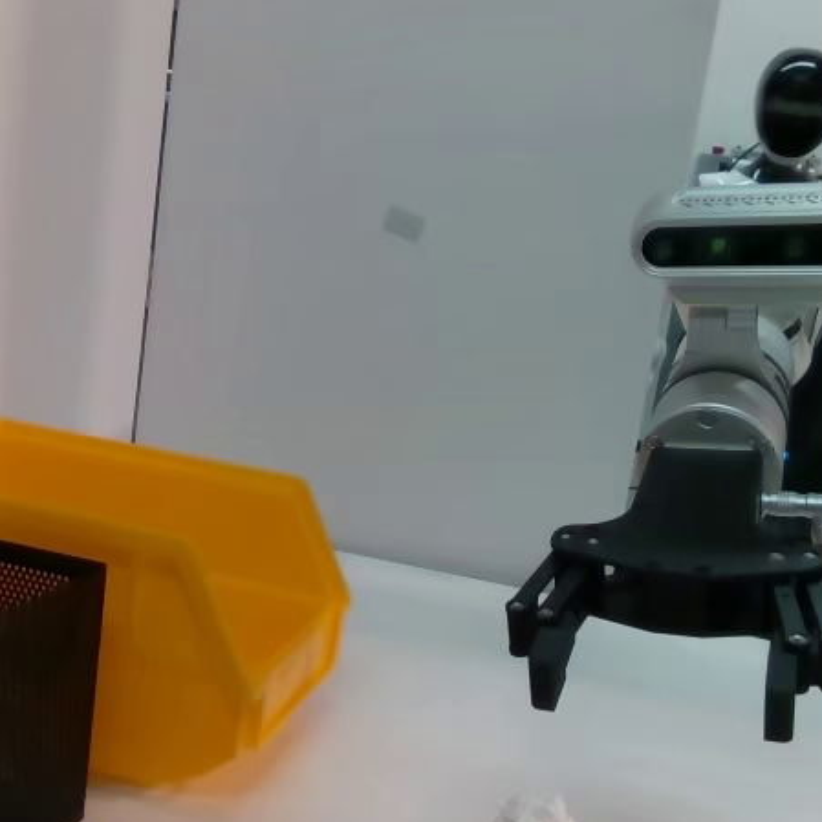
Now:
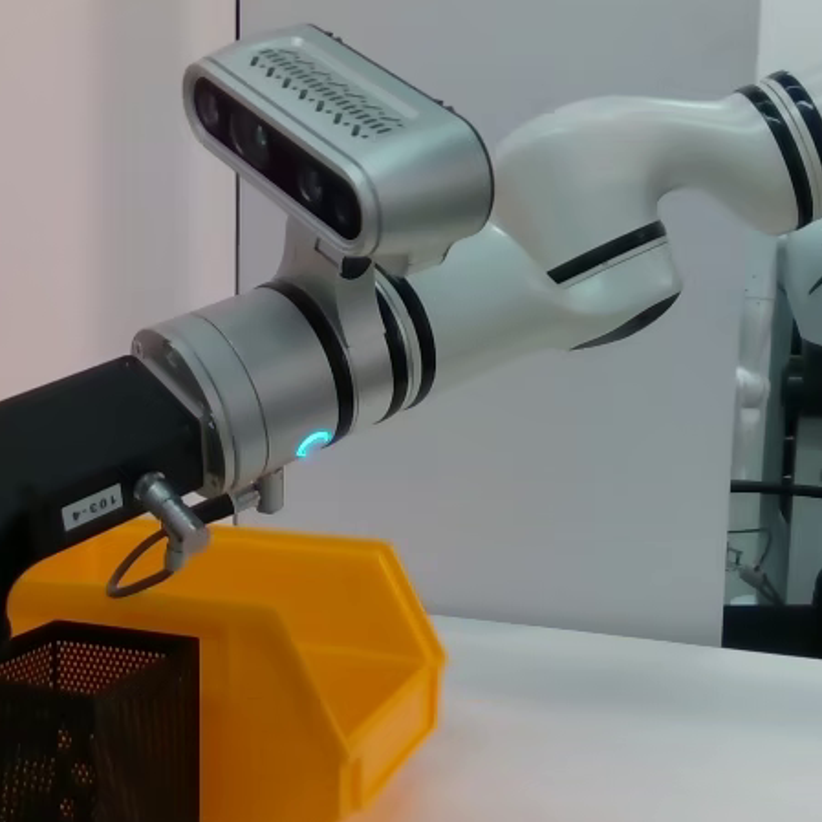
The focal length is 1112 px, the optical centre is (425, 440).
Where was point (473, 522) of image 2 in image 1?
[380, 461]
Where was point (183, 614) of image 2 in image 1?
[93, 537]
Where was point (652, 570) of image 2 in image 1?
[552, 525]
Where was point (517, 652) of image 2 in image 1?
[412, 595]
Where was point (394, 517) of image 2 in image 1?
[300, 447]
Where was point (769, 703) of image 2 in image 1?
[654, 666]
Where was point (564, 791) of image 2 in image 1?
[455, 740]
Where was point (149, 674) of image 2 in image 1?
[54, 599]
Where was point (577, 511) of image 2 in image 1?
[485, 460]
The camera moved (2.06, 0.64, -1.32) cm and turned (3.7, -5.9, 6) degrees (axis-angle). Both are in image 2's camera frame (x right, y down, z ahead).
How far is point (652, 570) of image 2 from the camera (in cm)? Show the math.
Same point in image 1: (552, 525)
Lens distortion: small
Without the rotation = (552, 525) rotated by (-3.7, 5.9, -6) degrees = (683, 580)
Parallax in x = 683 - 652 = 31 px
Pixels from centre = 683 - 425 = 258 px
Depth = (focal length * move right - pixels from centre * move ahead) / parallax = (1112 * 2.06 - 258 * (-1.32)) / 31 = (2290.72 - (-340.56)) / 31 = 2631.28 / 31 = 84.9 cm
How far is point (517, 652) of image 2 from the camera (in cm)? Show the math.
Same point in image 1: (412, 595)
Lens distortion: small
Without the rotation = (412, 595) rotated by (-3.7, 5.9, -6) degrees = (548, 664)
Parallax in x = 548 - 517 = 31 px
Pixels from centre = 548 - 425 = 123 px
Depth = (focal length * move right - pixels from centre * move ahead) / parallax = (1112 * 2.06 - 123 * (-1.32)) / 31 = (2290.72 - (-162.36)) / 31 = 2453.08 / 31 = 79.1 cm
